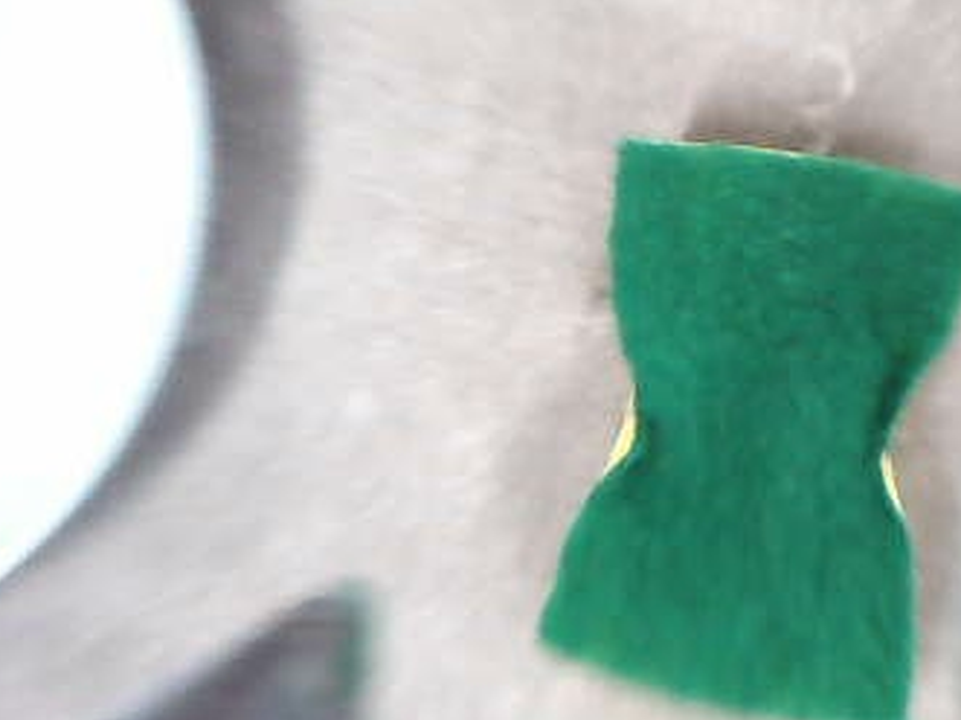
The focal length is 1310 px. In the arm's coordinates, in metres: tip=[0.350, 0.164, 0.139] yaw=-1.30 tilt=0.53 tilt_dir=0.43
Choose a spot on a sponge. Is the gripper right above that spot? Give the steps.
Sponge: at (666, 637)
Where the gripper would land: (715, 589)
Error right in the image ≈ -0.008 m
Error up in the image ≈ -0.008 m
Image right, in the arm's axes = (cos(yaw), sin(yaw)) = (cos(-1.30), sin(-1.30)) = (0.267, -0.964)
Image up, in the arm's axes = (-sin(yaw), cos(yaw)) = (0.964, 0.267)
Move = error right × image right + error up × image up = -0.008 × (0.267, -0.964) + (-0.008) × (0.964, 0.267) = (-0.010, 0.006) m
Target = tip + move = (0.350, 0.164) + (-0.010, 0.006) = (0.340, 0.170) m
Distance to move = √((-0.010)² + 0.006²) = 0.012 m
Lined up (within 0.02 m)? 0.012 < 0.02, so yes
